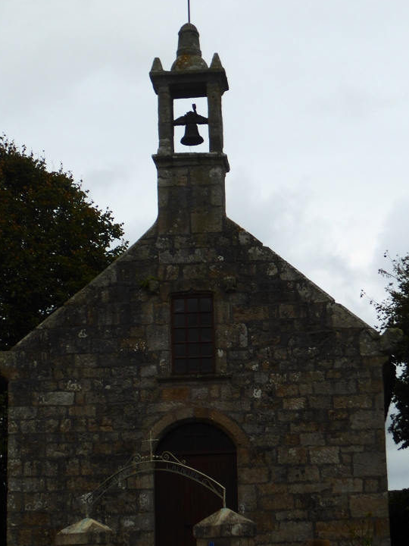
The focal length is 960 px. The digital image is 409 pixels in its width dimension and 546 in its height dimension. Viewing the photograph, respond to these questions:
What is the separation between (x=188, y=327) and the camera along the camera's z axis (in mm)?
14724

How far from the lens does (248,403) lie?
46.6 ft

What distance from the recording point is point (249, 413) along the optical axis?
557 inches

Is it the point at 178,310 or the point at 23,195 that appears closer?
the point at 178,310

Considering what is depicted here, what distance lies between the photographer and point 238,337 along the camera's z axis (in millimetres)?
14486

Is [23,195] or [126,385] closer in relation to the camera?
[126,385]

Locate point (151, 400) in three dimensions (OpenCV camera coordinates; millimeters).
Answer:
(-799, 1896, 14335)

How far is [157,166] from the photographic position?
15.4 metres

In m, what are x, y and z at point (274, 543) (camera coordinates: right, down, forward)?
(1.00, 3.84, 13.56)

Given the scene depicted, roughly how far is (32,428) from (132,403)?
60.6 inches

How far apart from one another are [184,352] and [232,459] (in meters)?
1.77

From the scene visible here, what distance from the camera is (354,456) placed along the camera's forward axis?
1379 centimetres

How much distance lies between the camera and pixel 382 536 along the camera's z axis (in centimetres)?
1340

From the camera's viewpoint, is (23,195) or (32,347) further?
(23,195)

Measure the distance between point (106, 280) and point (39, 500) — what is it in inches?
135

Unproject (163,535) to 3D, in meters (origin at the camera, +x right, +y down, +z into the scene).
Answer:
(-0.59, 3.85, 13.99)

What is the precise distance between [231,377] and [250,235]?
227cm

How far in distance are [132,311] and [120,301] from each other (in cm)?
25

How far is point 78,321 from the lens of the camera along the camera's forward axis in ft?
48.2

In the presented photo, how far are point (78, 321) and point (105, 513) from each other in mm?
2893

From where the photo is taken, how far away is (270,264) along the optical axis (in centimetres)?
1476
